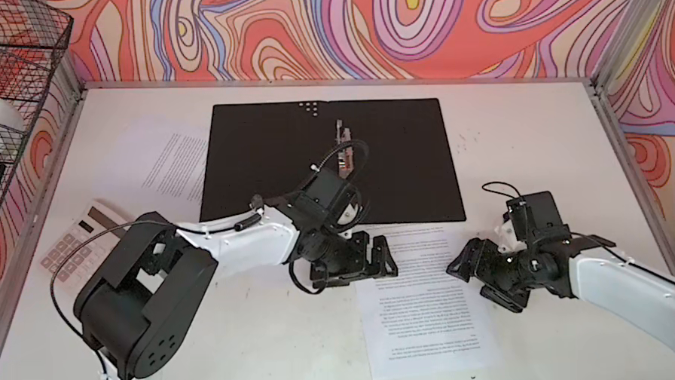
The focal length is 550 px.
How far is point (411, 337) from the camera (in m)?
0.88
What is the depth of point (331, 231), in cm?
81.4
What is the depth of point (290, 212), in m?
0.70
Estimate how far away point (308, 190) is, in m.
0.78
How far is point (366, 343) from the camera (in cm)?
86.8
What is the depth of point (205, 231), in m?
0.55
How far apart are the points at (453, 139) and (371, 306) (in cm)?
40.8
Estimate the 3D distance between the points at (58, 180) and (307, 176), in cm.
48.4
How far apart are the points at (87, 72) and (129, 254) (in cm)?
83.1
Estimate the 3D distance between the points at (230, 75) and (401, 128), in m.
0.41
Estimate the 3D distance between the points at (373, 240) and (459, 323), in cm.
20.4
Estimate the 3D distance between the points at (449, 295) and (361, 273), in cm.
20.3
